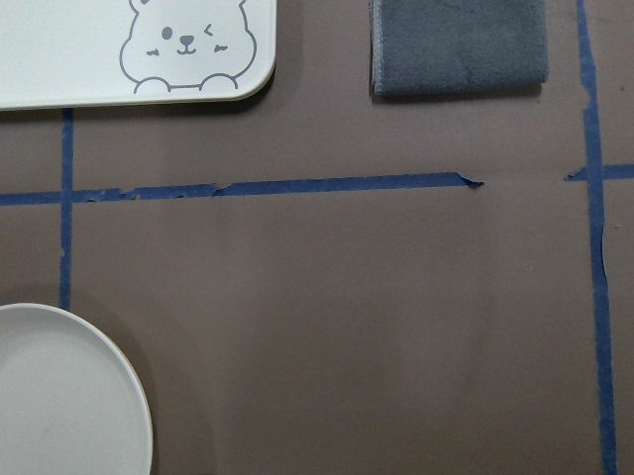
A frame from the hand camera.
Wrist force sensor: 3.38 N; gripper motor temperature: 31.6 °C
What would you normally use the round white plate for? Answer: Serving or holding food.
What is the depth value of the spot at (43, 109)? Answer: Approx. 14.9 inches.
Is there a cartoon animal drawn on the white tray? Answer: Yes, there is.
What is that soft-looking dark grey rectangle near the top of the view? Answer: It is a folded grey cloth.
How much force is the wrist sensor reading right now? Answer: 3.38 N
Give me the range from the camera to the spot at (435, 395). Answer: Approx. 12.6 inches.
